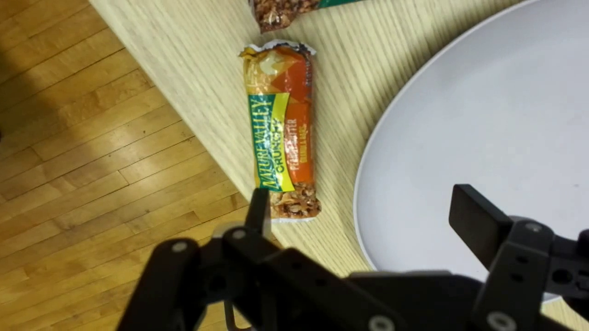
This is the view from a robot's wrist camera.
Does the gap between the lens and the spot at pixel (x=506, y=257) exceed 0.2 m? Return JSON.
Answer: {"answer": false}
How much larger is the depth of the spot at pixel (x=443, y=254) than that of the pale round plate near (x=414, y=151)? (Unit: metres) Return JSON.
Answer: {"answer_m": 0.044}
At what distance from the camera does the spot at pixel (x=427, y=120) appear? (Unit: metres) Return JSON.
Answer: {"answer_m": 0.227}
